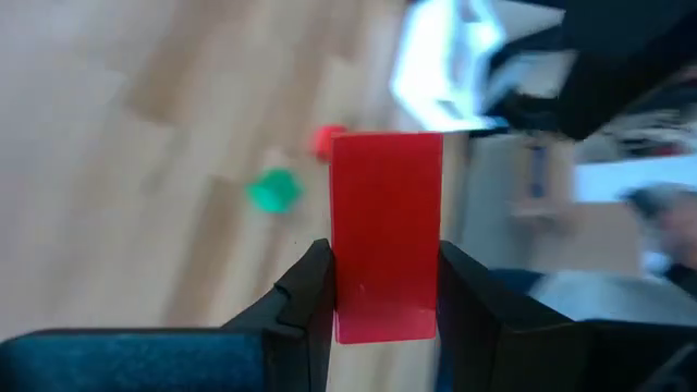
### The green block seen at (274, 191) to the red block seen at (386, 172), how far, in centimetres?
23.3 cm

### The red block seen at (386, 172) width, in centimetres?
2.9 cm

### Planning a pinch grasp on the green block seen at (274, 191): how wide is it, in centimetres?
4.7 cm

### So how far away from us is the green block seen at (274, 191) in this picture, in centimetres?
31.3 cm

### I need the length of the red block seen at (386, 172). Answer in centimetres.
5.7 cm

